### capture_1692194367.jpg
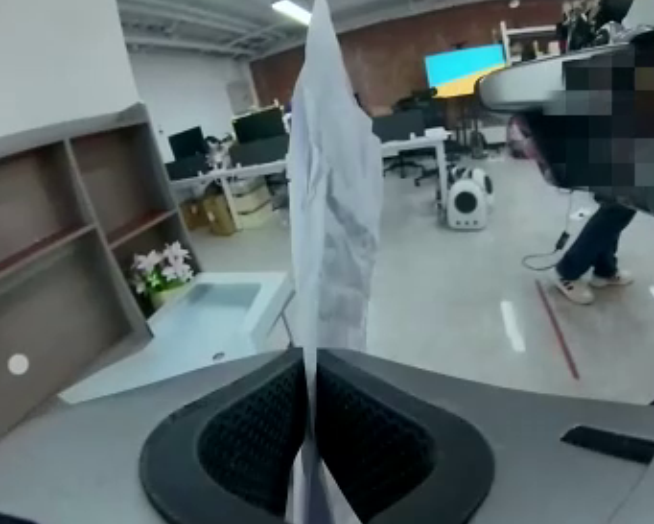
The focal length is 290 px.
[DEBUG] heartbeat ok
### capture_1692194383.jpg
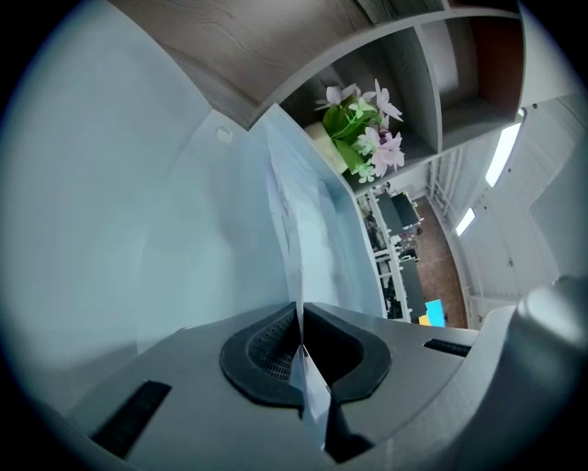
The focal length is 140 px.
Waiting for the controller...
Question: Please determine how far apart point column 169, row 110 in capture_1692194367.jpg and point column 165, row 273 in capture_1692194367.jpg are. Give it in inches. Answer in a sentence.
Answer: I'd say 163.8 inches.

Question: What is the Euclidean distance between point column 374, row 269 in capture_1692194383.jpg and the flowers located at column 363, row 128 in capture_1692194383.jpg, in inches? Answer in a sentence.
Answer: They're about 8.8 inches apart.

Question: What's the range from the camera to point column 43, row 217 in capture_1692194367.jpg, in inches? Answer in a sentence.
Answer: It's roughly 20.6 inches from the lens.

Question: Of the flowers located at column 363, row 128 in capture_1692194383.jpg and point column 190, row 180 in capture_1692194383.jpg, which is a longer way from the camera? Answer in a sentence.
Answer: I think the flowers located at column 363, row 128 in capture_1692194383.jpg.

